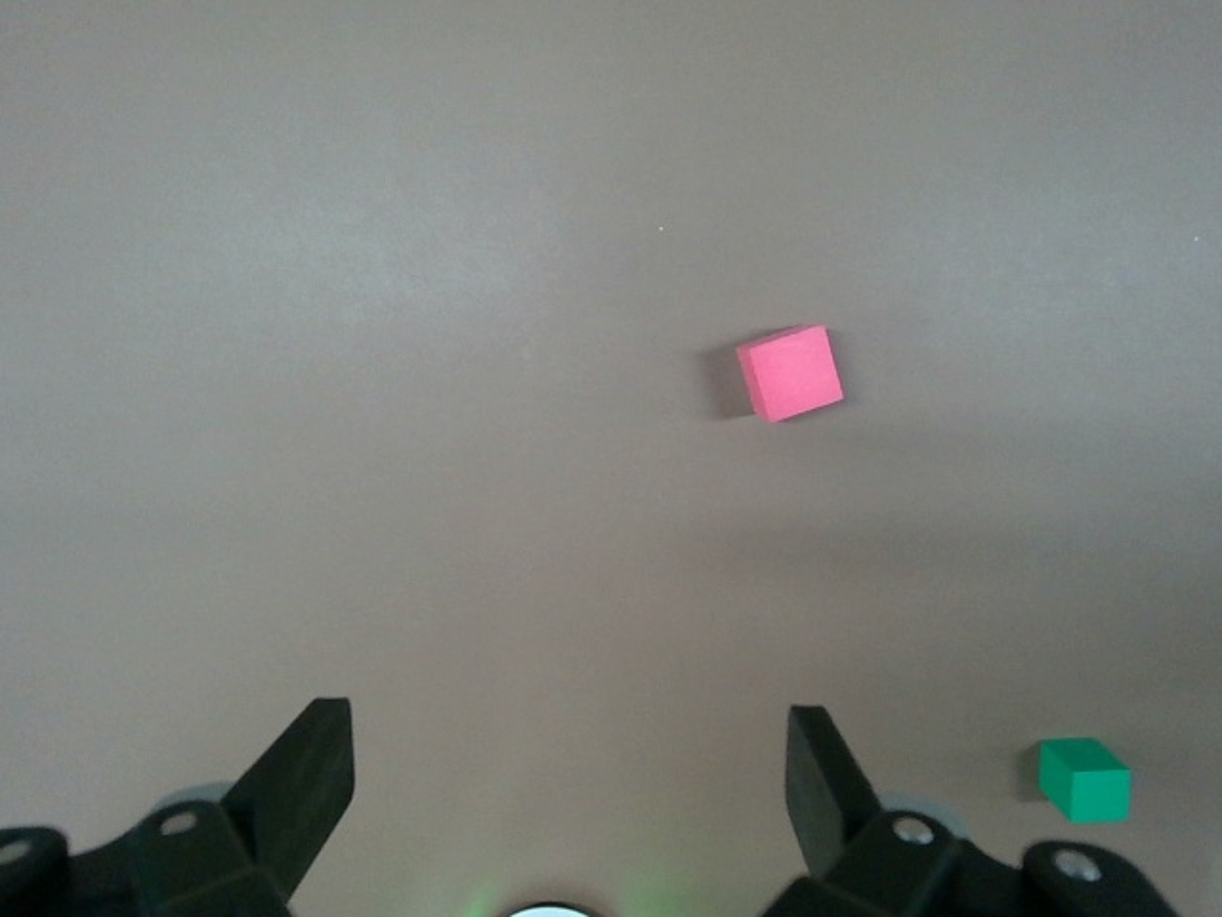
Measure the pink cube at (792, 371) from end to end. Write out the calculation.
Actual span ≈ 6.6 cm
Edge pixels: (748, 386), (832, 359)
Span in pixels = √((832 − 748)² + (386 − 359)²) = 88 px
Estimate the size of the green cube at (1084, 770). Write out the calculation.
Actual span ≈ 7.0 cm
Edge pixels: (1084, 740), (1084, 822)
Span in pixels = 822 − 740 = 82 px
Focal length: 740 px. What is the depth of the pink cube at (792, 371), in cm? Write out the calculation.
Distance = focal length × actual span / span in pixels = 740 × 6.6 / 88 = 55.5 cm
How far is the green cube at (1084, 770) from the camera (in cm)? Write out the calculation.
Distance = focal length × actual span / span in pixels = 740 × 7.0 / 82 = 63.2 cm
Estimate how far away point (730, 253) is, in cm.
60.5
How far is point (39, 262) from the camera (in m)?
0.613
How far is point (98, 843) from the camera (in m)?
0.714
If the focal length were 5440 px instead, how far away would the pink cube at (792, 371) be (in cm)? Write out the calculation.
Distance = focal length × actual span / span in pixels = 5440 × 6.6 / 88 = 408.0 cm
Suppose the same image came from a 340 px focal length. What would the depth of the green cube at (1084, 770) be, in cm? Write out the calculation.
Distance = focal length × actual span / span in pixels = 340 × 7.0 / 82 = 29.0 cm
